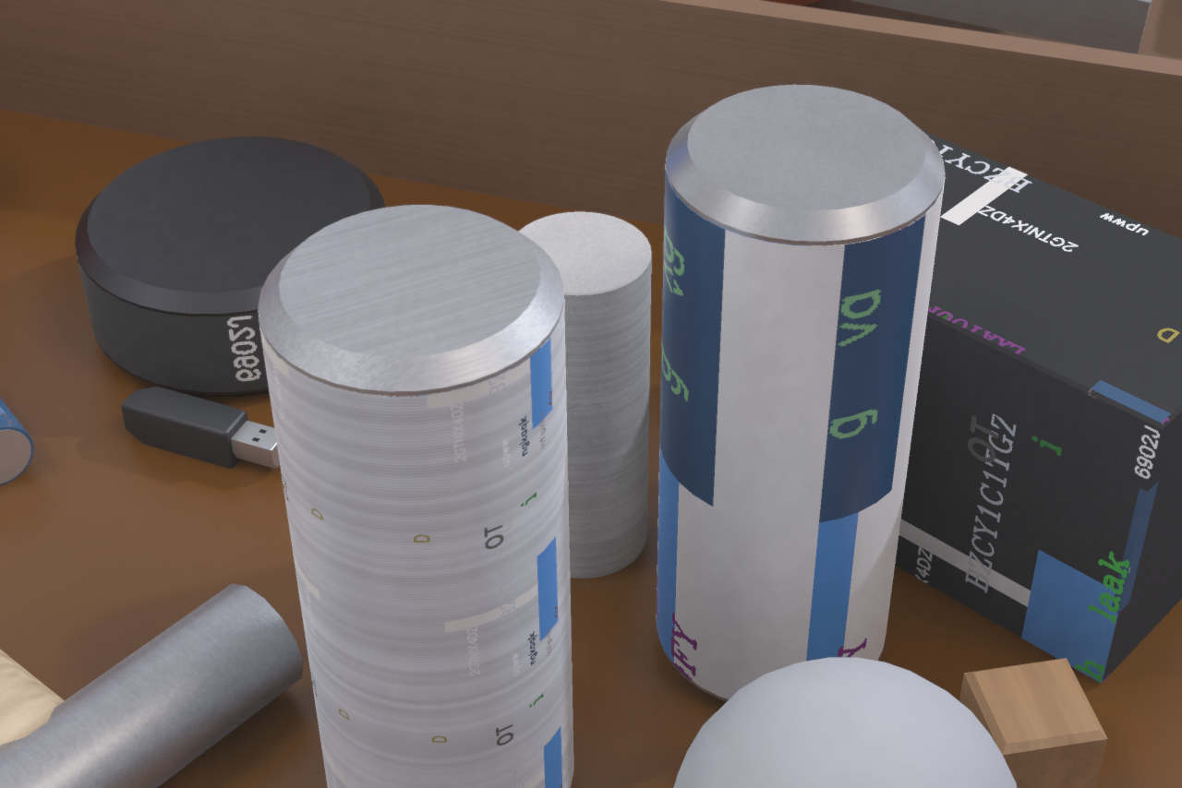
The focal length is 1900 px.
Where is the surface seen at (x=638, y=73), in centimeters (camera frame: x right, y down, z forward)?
(1.4, -9.2, 54.8)

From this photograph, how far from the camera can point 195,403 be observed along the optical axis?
1.619 ft

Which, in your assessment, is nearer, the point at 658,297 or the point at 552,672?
the point at 552,672

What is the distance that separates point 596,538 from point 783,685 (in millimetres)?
109

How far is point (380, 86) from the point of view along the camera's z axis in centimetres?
58.0

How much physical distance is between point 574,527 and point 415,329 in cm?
14.2

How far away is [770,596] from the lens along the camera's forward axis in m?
0.400

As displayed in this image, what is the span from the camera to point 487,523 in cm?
33.3

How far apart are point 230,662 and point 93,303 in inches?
5.67

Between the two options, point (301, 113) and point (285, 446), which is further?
point (301, 113)

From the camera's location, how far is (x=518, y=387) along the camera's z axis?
12.59 inches

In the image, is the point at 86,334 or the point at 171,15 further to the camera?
the point at 171,15

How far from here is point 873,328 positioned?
14.13 inches

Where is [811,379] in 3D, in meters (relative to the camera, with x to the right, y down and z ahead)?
(0.042, -0.003, 0.363)

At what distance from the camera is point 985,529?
0.434 metres

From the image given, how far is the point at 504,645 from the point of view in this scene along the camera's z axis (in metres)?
0.354

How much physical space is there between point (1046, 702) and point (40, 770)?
20.7 centimetres
